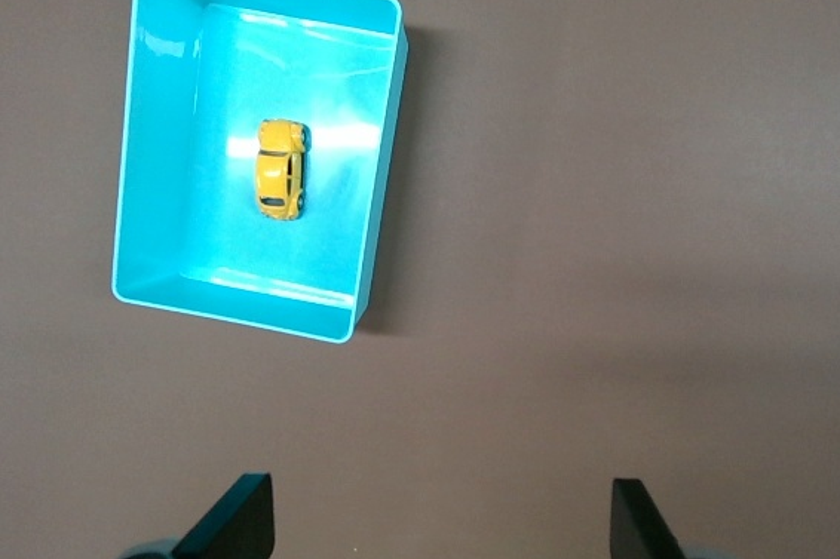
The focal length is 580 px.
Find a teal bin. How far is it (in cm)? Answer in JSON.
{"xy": [235, 49], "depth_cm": 61.0}
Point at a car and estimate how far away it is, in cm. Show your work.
Pixel: (282, 138)
Edges: (278, 218), (282, 119)
Size in the image = √((282 − 278)² + (218 − 119)²) = 99 px
True size ≈ 10.4 cm
Depth = focal length × true size ÷ size in the image = 580 × 10.4 ÷ 99 = 60.9 cm
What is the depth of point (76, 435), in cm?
69.2
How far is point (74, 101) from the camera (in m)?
0.624
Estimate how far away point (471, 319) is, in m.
0.650
